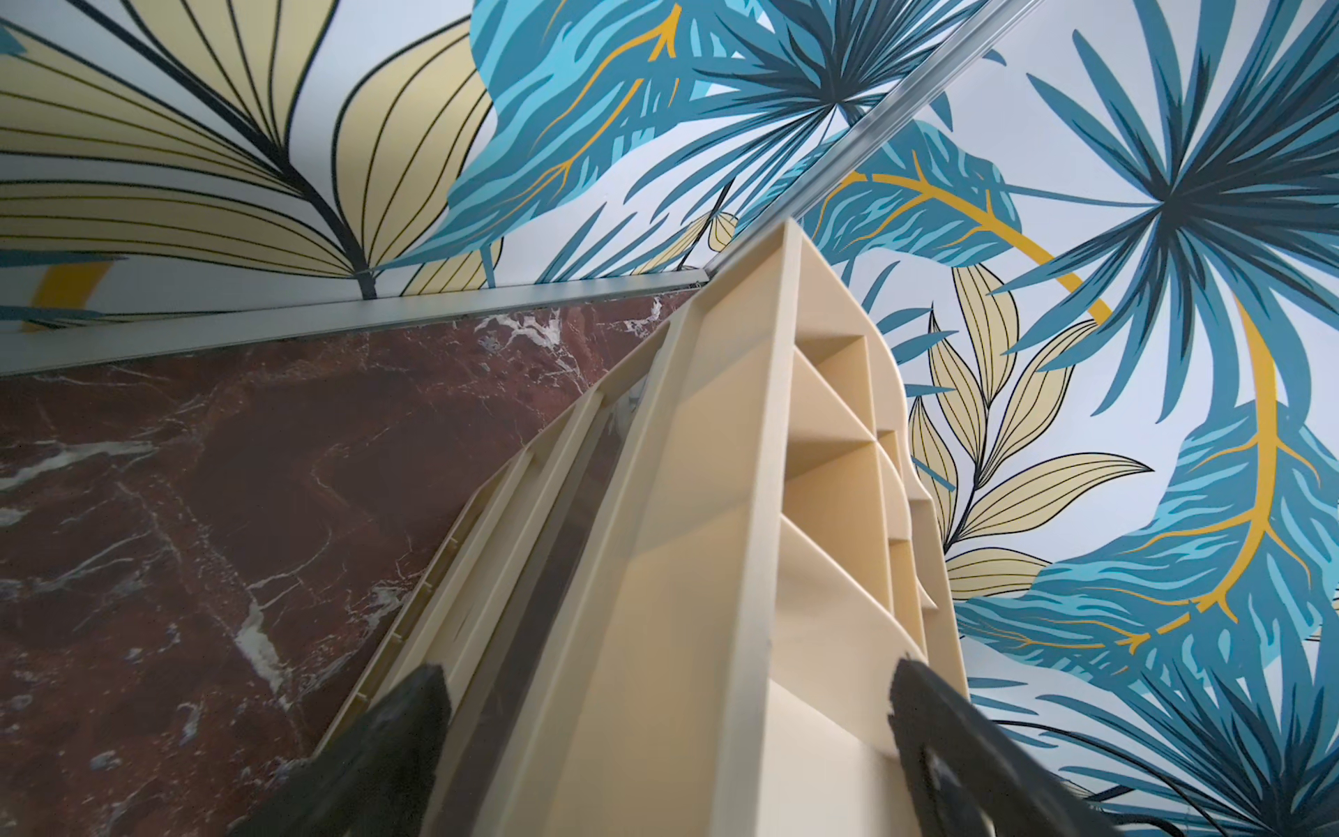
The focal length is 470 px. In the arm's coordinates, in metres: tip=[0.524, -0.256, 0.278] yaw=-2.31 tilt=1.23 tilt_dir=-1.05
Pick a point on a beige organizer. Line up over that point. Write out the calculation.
Beige organizer: at (760, 425)
Going straight down, the gripper lands at: (668, 681)
Gap right in the picture ≈ 0.001 m
Gap up in the picture ≈ 0.045 m
Picture right, in the arm's axes = (cos(yaw), sin(yaw)) = (cos(-2.31), sin(-2.31)) = (-0.674, -0.739)
Picture up, in the arm's axes = (-sin(yaw), cos(yaw)) = (0.739, -0.674)
Move = gap right · picture right + gap up · picture up = 0.001 · (-0.674, -0.739) + 0.045 · (0.739, -0.674) = (0.033, -0.031) m
Goal = tip + move = (0.524, -0.256) + (0.033, -0.031) = (0.557, -0.287) m
Distance to move = √(0.033² + (-0.031)²) = 0.045 m
Lined up to begin with (within 0.02 m)? 0.045 ≥ 0.02, so no
